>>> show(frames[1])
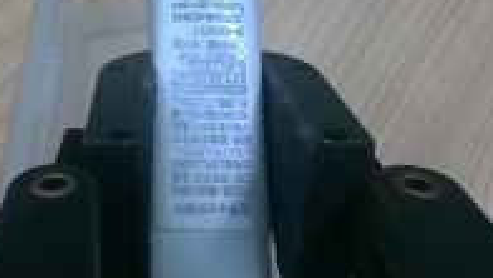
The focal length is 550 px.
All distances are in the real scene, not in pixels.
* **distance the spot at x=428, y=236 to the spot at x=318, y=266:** 0.022 m
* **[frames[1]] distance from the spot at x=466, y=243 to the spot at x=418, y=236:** 0.005 m
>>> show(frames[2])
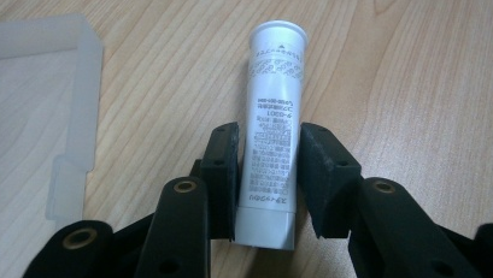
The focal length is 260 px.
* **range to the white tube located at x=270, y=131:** 0.083 m
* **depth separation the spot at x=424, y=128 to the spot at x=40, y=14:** 0.032 m
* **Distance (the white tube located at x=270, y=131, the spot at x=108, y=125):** 0.080 m
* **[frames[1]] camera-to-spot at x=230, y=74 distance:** 0.098 m
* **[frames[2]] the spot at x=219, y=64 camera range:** 0.131 m
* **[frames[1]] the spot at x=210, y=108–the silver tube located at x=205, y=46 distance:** 0.012 m
